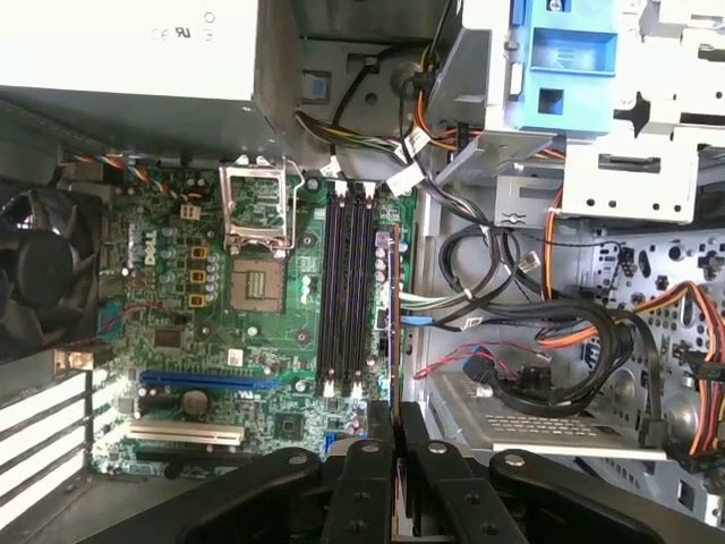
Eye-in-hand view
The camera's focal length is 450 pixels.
how far apart the processor socket near (255,283) and the surface at (210,379)
I need it in inches.
3.2 in
What's the camera depth reading for the processor socket near (255,283)? I need it in inches.
13.7 in
Which has more distance from the camera: the surface at (210,379) or the surface at (159,19)?
The surface at (210,379)
Along the viewing direction, how far away is the surface at (35,77)? I need it in inches.
7.9 in
What's the depth to the surface at (280,222)? I need it in inches.
13.6 in
From the camera, how far is the surface at (641,453)? I need it in inches.
8.8 in
Estimate the true distance between the surface at (641,453) and the surface at (35,77). I need it in inches.
13.4 in
Where along the depth axis is the surface at (475,393), counting from the camera? I need it in inches.
12.2 in
